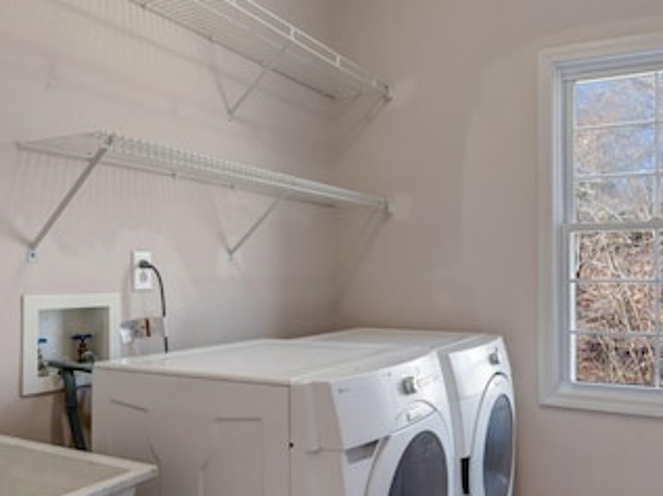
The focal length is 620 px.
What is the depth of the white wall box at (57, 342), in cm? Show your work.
Opposite edges: (56, 294), (56, 392)
Real span ≈ 26.5 cm
Span in pixels = 392 − 294 = 98 px
Depth = focal length × real span / span in pixels = 620 × 26.5 / 98 = 167.7 cm
